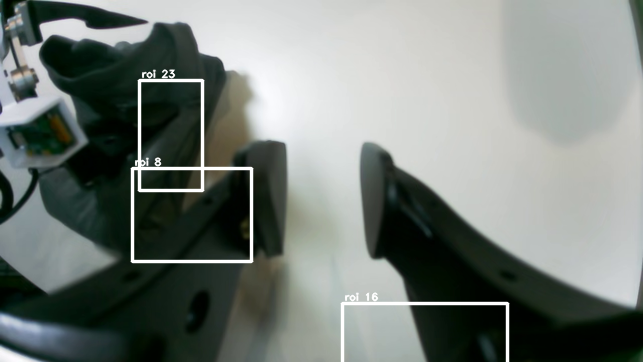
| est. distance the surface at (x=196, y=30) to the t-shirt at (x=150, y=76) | 0.12 metres |
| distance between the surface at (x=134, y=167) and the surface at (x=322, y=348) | 0.22 metres |
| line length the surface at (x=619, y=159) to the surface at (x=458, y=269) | 0.19 metres |
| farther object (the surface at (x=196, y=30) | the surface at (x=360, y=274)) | the surface at (x=196, y=30) |
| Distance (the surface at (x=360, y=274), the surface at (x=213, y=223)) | 0.16 metres |
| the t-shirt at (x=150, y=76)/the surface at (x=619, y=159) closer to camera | the surface at (x=619, y=159) |
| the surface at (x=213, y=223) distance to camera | 0.07 metres |
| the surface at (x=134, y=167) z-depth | 0.24 metres |
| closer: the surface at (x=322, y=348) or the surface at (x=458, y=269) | the surface at (x=458, y=269) |
